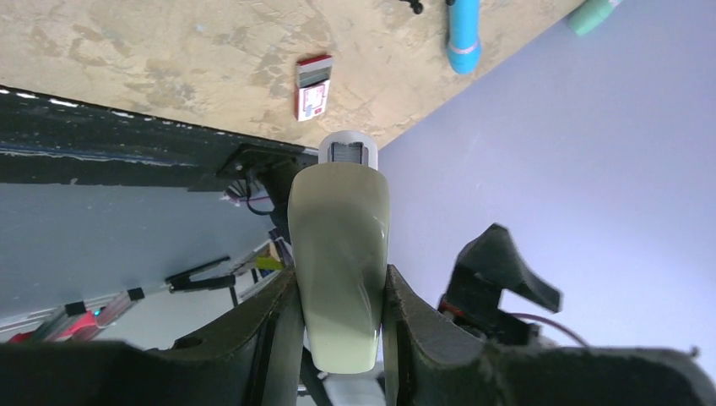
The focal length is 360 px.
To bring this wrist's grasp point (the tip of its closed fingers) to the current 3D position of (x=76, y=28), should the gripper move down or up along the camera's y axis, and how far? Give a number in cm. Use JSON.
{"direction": "up", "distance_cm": 14.3}

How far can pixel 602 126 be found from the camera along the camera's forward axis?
0.626 m

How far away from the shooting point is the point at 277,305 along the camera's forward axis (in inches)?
3.67

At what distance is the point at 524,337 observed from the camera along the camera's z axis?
327 mm

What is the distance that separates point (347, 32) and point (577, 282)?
588 mm

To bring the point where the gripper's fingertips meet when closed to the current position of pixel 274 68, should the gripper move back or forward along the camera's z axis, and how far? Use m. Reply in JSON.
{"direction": "forward", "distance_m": 0.228}

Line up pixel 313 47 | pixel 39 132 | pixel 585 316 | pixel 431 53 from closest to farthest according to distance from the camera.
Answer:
pixel 39 132, pixel 313 47, pixel 431 53, pixel 585 316

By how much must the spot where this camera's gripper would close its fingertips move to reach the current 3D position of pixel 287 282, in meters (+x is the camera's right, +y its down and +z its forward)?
(-0.016, -0.001, -0.036)

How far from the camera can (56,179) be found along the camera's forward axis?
0.350 metres

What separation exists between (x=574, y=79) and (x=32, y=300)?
97.7 cm

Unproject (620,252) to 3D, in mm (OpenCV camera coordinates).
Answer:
(447, 80, 625)

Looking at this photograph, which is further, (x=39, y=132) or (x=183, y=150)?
(x=183, y=150)

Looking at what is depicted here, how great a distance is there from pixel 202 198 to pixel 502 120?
21.86 inches

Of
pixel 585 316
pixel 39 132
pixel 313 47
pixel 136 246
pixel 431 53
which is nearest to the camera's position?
pixel 39 132

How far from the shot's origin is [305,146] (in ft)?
1.915

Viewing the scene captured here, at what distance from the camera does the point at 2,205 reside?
347 mm

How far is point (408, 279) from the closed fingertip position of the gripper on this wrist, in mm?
674

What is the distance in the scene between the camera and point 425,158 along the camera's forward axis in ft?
2.524

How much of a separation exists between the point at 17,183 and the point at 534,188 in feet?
2.387

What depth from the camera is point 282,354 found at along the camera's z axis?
89mm

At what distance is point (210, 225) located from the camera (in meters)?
0.663

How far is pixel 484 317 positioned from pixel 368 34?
317mm

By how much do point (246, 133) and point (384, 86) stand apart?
0.208 m

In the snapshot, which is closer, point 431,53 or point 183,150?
point 183,150

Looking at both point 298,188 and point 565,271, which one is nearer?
point 298,188

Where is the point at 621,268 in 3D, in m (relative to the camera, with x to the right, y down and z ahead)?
(0.449, 0.108, 0.626)

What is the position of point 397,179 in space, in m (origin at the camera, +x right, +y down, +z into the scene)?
(0.074, -0.058, 0.800)
